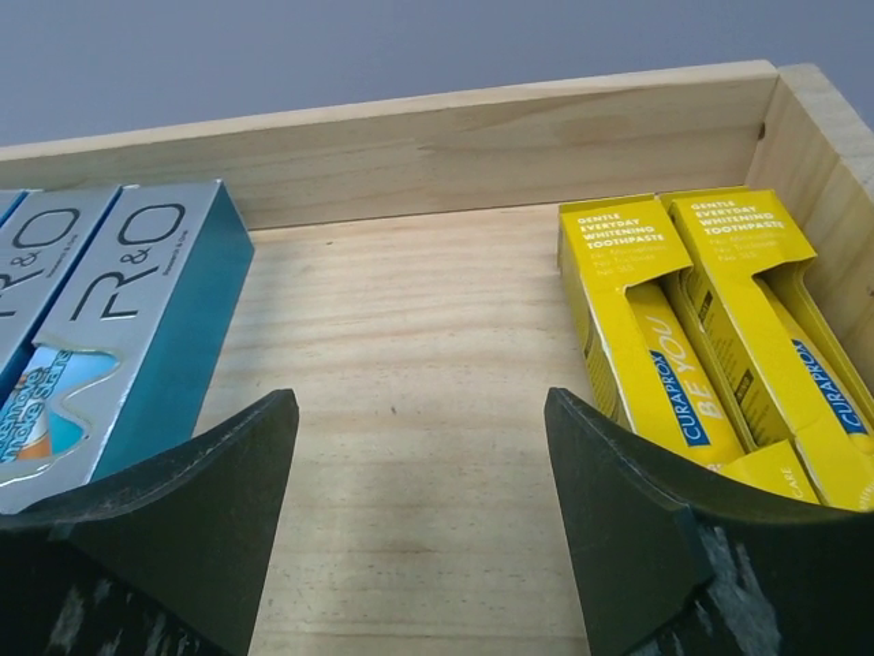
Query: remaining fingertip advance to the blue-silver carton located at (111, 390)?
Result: 0.5 inches
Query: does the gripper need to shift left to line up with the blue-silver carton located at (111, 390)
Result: Yep
